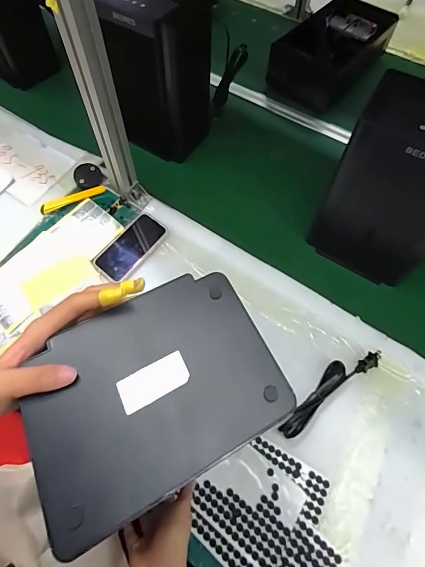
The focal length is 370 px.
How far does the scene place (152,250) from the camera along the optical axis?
2.459ft

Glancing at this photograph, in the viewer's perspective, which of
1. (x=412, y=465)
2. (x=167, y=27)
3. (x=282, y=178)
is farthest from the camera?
(x=282, y=178)

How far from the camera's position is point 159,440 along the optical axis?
314mm

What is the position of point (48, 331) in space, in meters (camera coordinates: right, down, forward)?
(-0.136, 0.032, 0.327)

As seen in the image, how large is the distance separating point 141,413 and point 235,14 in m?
1.315

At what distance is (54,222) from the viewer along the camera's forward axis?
2.530 ft

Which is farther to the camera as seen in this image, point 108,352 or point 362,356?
point 362,356

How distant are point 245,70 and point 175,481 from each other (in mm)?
947

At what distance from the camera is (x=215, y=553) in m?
0.606

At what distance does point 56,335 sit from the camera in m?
0.331

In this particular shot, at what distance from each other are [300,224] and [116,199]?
46.0 centimetres

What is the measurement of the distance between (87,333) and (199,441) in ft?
0.408

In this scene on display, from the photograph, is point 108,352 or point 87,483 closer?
point 87,483

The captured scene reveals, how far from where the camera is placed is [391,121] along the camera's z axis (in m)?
0.440

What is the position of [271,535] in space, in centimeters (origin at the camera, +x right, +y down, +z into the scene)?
(8.1, 32.5, 61.0)

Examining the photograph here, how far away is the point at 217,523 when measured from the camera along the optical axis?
2.009 feet

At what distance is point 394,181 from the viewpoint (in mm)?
508

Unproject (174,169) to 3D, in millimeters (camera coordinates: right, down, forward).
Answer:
(-92, -286, 857)

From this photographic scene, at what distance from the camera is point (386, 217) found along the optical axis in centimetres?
59.2

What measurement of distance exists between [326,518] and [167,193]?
2.155ft

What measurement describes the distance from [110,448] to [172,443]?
4.5 cm

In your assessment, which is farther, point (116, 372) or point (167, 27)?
point (167, 27)

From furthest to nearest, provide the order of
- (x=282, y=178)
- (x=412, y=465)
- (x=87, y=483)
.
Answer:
(x=282, y=178) > (x=412, y=465) > (x=87, y=483)
